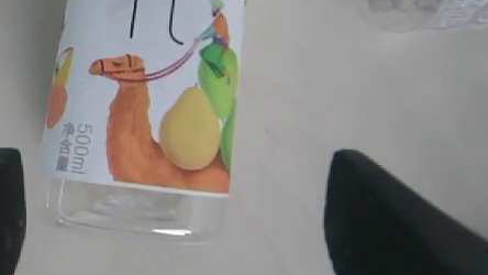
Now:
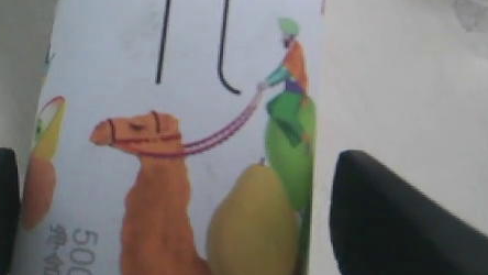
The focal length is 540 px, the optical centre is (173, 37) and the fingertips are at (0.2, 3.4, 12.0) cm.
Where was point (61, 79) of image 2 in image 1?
[71, 37]
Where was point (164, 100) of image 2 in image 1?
[134, 48]
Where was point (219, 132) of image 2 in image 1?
[168, 67]
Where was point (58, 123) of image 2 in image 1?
[69, 64]
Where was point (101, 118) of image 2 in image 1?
[95, 58]
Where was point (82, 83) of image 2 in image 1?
[84, 38]
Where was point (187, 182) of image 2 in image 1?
[148, 97]
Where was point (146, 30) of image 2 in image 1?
[124, 5]
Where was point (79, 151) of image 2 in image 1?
[82, 79]
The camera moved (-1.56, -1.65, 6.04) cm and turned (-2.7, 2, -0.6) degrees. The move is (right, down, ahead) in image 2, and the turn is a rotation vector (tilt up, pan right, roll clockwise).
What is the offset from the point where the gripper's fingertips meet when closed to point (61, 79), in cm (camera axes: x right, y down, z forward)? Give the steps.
Match in image 1: (71, 37)
Lens distortion: small
Without the rotation = (71, 37) rotated by (2.7, -2, 0.6) degrees = (51, 10)
Shift in y = 10 - 79 = -69 px
Pixels from centre = 10 - 37 = -27 px
Depth = (focal length · move down - pixels from centre · move ahead) / shift = (540 · (-1.65) - (-27) · 6.04) / (-69) = (-891 - (-163.08)) / (-69) = -727.92 / (-69) = 10.5 cm
Right of the camera = (x - centre x) · depth / focal length = (61 - 173) · 10.5 / 540 = -2.2 cm
Down from the camera = (y - centre y) · depth / focal length = (79 - 37) · 10.5 / 540 = 0.8 cm
Offset = (right, down, depth) - fingertips = (-2.2, 0.8, 10.5) - (0.2, 3.4, 12.0) = (-2.4, -2.6, -1.5) cm
Would the fingertips close on that exact spot? no
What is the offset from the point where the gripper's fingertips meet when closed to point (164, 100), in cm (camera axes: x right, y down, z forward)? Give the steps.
Match in image 1: (134, 48)
Lens distortion: small
Without the rotation = (134, 48) rotated by (2.7, -2, 0.6) degrees = (115, 22)
Shift in y = 22 - 100 = -78 px
Pixels from centre = 22 - 37 = -15 px
Depth = (focal length · move down - pixels from centre · move ahead) / shift = (540 · (-1.65) - (-15) · 6.04) / (-78) = (-891 - (-90.6)) / (-78) = -800.4 / (-78) = 10.3 cm
Right of the camera = (x - centre x) · depth / focal length = (164 - 173) · 10.3 / 540 = -0.2 cm
Down from the camera = (y - centre y) · depth / focal length = (100 - 37) · 10.3 / 540 = 1.2 cm
Offset = (right, down, depth) - fingertips = (-0.2, 1.2, 10.3) - (0.2, 3.4, 12.0) = (-0.4, -2.2, -1.7) cm
Would the fingertips close on that exact spot? no
